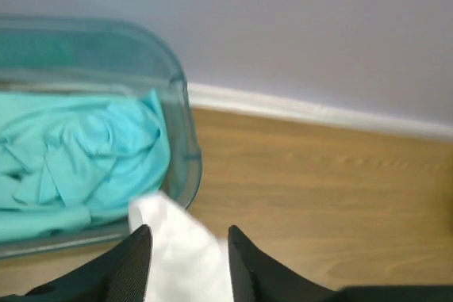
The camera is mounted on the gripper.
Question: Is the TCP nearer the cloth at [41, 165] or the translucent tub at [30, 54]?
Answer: The cloth.

